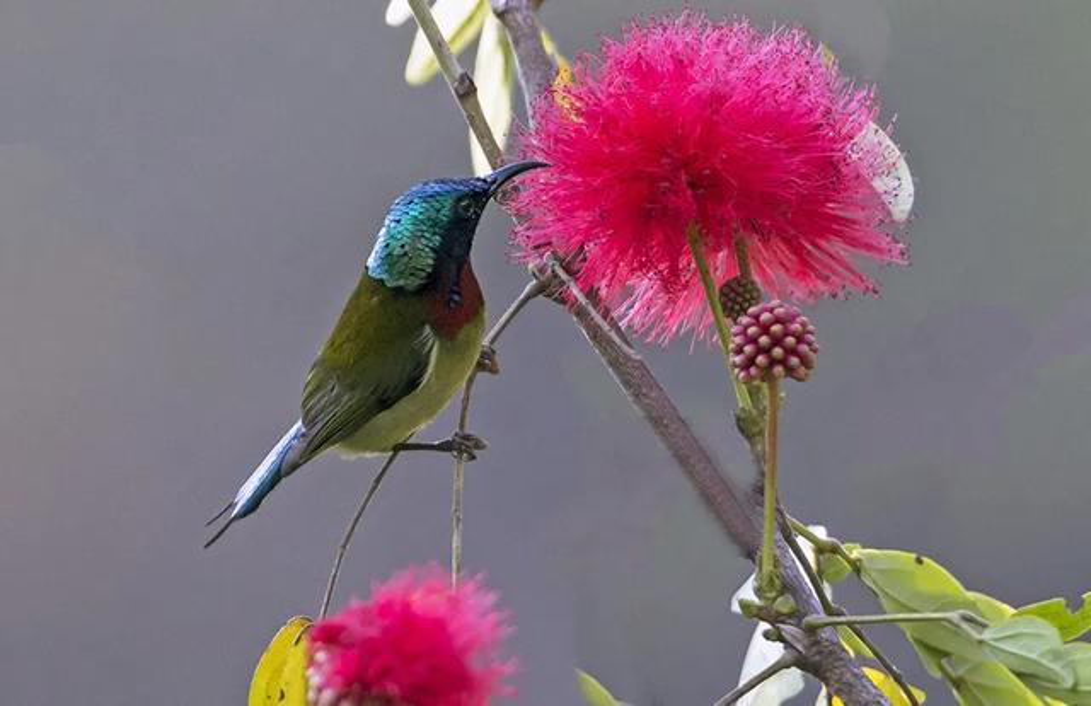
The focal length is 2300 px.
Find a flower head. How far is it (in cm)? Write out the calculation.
Pixel: (706, 169)
Edge pixels: (525, 183), (890, 166)
Apparent size = √((890 − 525)² + (183 − 166)²) = 365 px
Real size ≈ 6.6 cm
Depth = focal length × real size ÷ apparent size = 2300 × 6.6 ÷ 365 = 41.6 cm
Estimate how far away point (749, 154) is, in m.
0.404
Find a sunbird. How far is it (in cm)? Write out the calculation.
Pixel: (392, 338)
Edge pixels: (205, 546), (508, 164)
Apparent size = √((508 − 205)² + (546 − 164)²) = 488 px
Real size ≈ 9.8 cm
Depth = focal length × real size ÷ apparent size = 2300 × 9.8 ÷ 488 = 46.2 cm
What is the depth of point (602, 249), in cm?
41.7
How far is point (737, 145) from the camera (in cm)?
40.5
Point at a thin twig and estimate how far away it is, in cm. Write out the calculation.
Pixel: (464, 423)
Edge pixels: (454, 580), (532, 280)
Apparent size = √((532 − 454)² + (580 − 280)²) = 310 px
Real size ≈ 5.6 cm
Depth = focal length × real size ÷ apparent size = 2300 × 5.6 ÷ 310 = 41.5 cm
